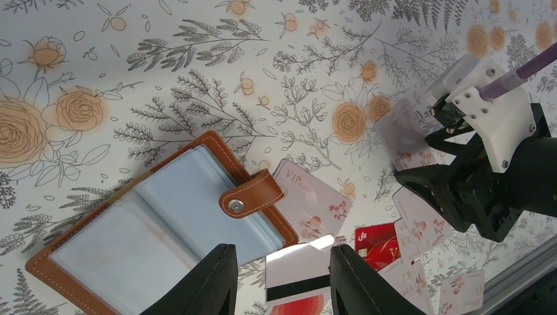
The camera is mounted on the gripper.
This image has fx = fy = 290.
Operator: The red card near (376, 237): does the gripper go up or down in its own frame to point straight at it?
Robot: Move the gripper down.
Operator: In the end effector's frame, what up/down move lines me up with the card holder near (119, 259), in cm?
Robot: It's 7.4cm down.
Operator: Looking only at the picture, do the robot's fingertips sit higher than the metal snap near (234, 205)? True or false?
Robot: False.
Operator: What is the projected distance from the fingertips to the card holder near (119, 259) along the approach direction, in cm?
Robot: Estimated 7.2cm.
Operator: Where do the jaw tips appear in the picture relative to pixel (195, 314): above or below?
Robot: In the picture, the jaw tips are above pixel (195, 314).
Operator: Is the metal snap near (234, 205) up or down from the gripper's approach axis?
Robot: It's down.
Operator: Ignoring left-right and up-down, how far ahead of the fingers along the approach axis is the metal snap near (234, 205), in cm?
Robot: 8.3cm ahead.
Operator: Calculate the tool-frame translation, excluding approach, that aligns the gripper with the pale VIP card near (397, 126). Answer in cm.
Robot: Go 12.1cm right and 2.7cm down.
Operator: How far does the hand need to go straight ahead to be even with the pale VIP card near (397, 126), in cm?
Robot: 21.8cm ahead.
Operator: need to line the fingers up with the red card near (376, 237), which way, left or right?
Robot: right
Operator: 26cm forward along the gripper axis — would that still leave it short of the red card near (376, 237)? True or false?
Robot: False.
